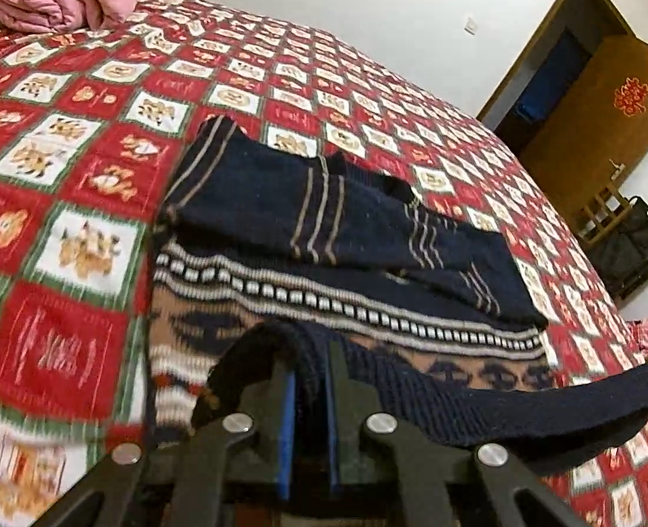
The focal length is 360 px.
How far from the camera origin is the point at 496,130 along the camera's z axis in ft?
13.404

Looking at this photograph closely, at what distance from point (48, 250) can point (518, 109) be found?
493.4 centimetres

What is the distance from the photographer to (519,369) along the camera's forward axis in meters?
0.373

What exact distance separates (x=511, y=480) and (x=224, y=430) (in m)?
0.065

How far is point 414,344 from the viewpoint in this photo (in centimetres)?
32.7

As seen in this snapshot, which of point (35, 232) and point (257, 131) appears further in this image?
point (257, 131)

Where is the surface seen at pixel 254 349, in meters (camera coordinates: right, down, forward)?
(-0.023, 0.029, 0.118)

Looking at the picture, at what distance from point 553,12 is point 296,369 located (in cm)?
296.4

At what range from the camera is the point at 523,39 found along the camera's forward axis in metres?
1.909

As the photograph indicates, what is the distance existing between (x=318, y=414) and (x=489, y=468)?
4.9cm

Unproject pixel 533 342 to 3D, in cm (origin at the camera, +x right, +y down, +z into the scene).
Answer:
(28.2, 10.5, 41.7)

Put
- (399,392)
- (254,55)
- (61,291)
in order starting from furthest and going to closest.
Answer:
(254,55), (61,291), (399,392)

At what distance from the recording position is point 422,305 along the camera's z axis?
1.227 feet

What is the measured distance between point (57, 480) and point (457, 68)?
8.741 feet

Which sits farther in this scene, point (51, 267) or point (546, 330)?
point (546, 330)

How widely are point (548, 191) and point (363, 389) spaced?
10.027ft

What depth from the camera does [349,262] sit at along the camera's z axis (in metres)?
0.348

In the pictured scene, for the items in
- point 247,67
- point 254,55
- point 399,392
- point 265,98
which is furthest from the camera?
point 254,55

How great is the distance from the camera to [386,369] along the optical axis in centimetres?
13.8

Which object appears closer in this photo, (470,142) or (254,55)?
(254,55)

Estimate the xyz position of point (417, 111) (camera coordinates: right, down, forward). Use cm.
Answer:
(28.7, -45.7, 99.7)

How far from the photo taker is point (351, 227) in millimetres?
378

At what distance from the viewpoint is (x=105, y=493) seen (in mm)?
51
